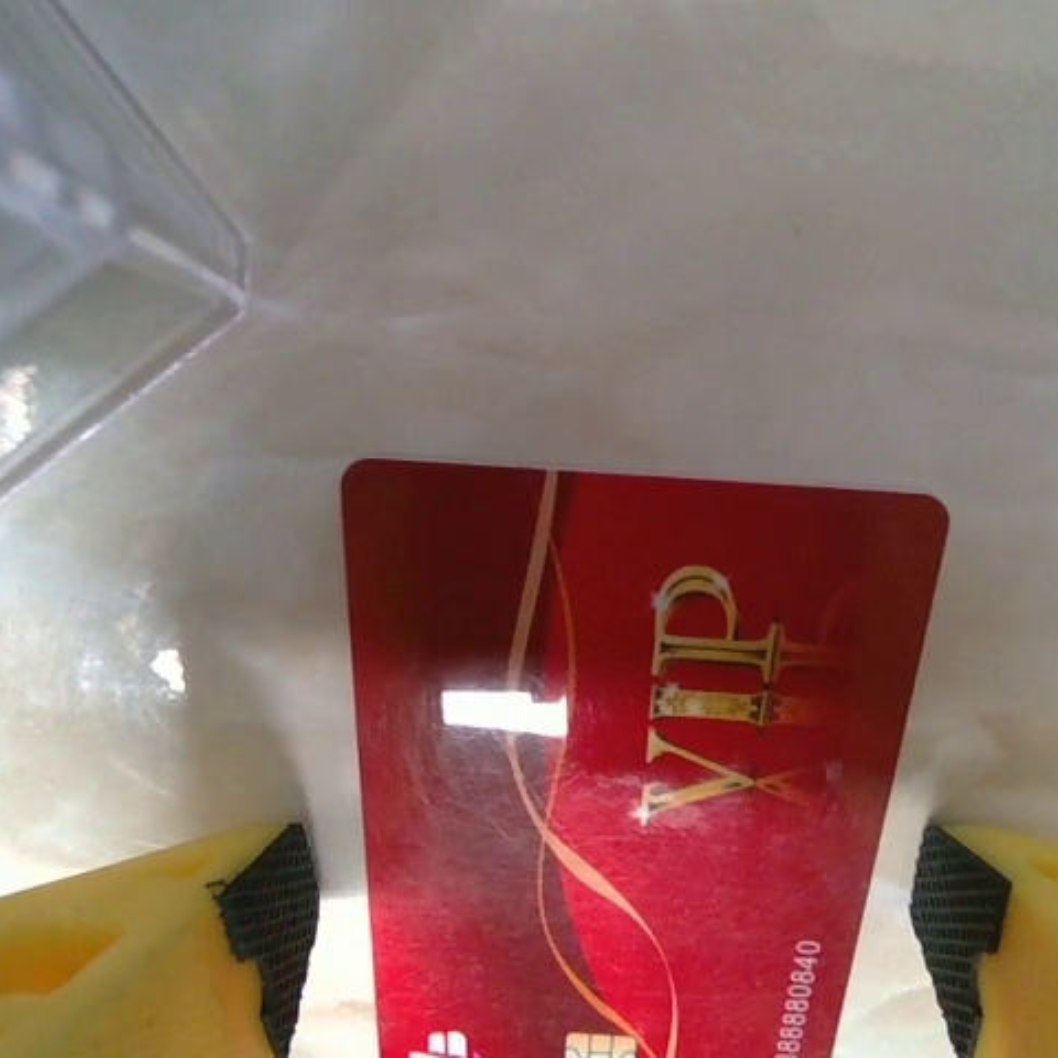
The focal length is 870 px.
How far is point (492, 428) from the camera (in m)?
0.074
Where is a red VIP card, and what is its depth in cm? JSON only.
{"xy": [631, 684], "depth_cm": 8.4}
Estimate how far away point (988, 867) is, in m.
0.077
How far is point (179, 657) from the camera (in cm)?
8.4
